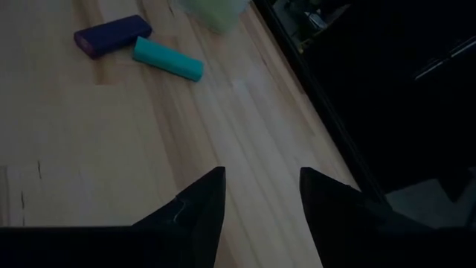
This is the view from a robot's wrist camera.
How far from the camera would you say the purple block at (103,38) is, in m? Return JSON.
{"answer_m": 0.228}
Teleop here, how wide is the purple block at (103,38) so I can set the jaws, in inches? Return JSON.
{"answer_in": 1.1}
